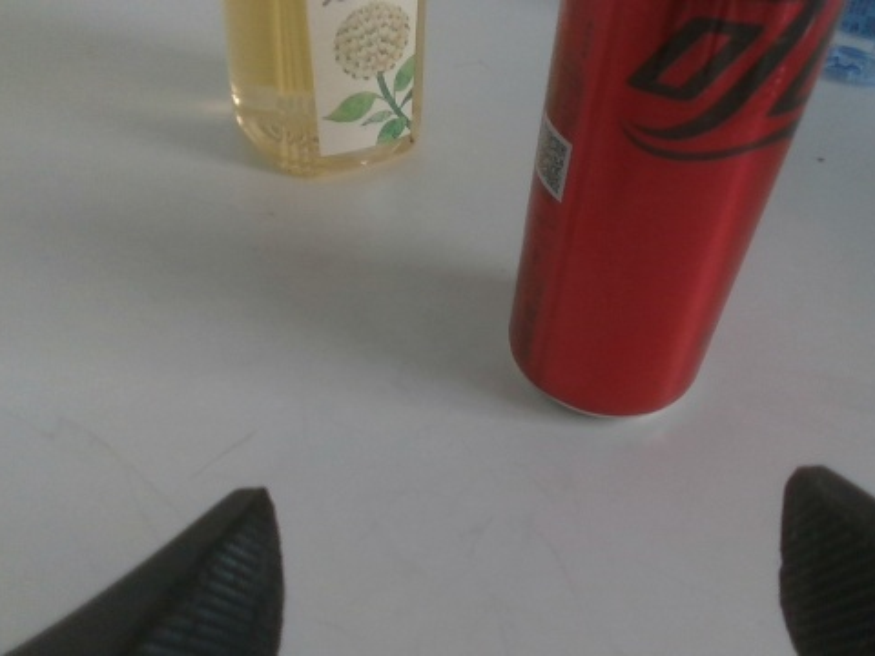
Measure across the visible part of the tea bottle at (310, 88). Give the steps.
Actual size ≈ 6.9 cm
Opposite edges: (230, 88), (422, 88)
Apparent size = 422 − 230 = 192 px
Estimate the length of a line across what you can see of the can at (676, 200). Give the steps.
Actual size ≈ 5.4 cm
Opposite edges: (535, 177), (760, 214)
Apparent size = √((760 − 535)² + (214 − 177)²) = 228 px
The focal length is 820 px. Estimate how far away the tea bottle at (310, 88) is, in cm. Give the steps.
Depth = focal length × actual size / apparent size = 820 × 6.9 / 192 = 29.5 cm
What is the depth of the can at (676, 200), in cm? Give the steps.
Depth = focal length × actual size / apparent size = 820 × 5.4 / 228 = 19.4 cm
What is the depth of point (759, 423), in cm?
24.1
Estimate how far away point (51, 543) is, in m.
0.190
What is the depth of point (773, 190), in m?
0.332
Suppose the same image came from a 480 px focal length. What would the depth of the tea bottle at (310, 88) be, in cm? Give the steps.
Depth = focal length × actual size / apparent size = 480 × 6.9 / 192 = 17.2 cm
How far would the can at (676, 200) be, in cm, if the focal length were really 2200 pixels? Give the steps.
Depth = focal length × actual size / apparent size = 2200 × 5.4 / 228 = 52.1 cm
